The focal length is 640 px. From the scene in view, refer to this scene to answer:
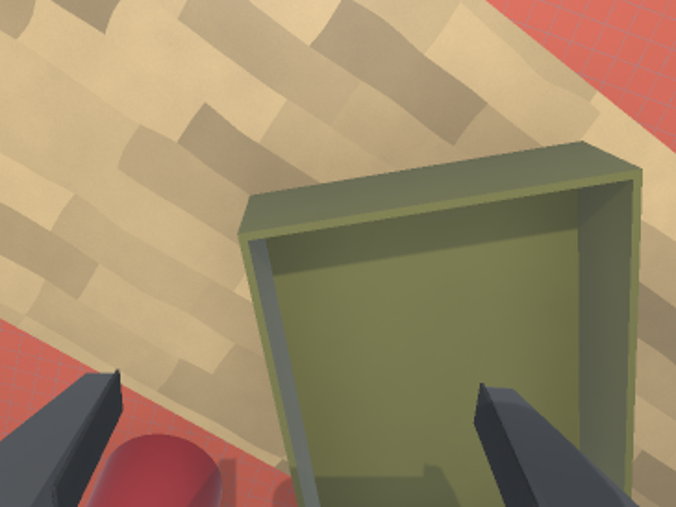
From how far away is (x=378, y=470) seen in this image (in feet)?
1.02

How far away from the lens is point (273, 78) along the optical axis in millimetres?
249

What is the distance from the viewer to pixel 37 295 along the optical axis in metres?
0.28

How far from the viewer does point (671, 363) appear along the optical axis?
0.30 m

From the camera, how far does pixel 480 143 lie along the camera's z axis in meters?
0.26

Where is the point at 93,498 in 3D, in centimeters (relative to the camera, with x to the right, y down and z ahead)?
(-10.8, 10.8, 27.2)

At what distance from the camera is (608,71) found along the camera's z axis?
0.25 meters

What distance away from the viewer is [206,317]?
282mm

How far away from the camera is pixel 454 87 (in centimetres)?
25.3
